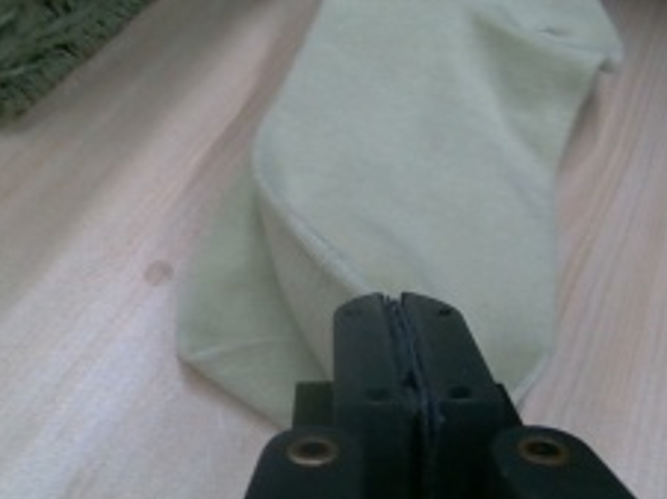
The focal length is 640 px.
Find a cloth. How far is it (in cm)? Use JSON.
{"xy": [388, 202], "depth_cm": 16.6}
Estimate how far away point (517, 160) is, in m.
0.19
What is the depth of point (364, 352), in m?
0.09
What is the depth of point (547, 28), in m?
0.21
